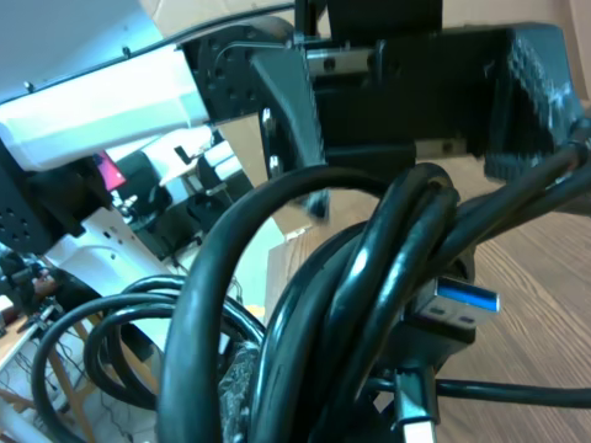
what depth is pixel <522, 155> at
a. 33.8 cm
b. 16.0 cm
b
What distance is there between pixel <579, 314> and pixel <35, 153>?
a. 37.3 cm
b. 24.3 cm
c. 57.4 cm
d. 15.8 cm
c
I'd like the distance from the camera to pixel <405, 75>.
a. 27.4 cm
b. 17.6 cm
b
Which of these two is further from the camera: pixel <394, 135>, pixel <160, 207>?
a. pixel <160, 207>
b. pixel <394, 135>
a
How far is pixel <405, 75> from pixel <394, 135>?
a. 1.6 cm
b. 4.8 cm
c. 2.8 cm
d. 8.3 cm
c
